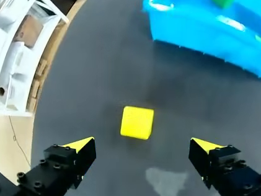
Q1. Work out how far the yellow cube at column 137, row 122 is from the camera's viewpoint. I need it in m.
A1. 0.13 metres.

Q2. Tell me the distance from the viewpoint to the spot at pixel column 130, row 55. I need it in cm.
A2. 18 centimetres.

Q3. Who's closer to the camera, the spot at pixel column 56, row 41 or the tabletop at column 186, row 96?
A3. The tabletop at column 186, row 96.

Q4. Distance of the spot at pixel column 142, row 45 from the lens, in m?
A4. 0.18 metres.

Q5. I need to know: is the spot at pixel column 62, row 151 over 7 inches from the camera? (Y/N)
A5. N.

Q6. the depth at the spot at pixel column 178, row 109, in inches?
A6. 6 inches.

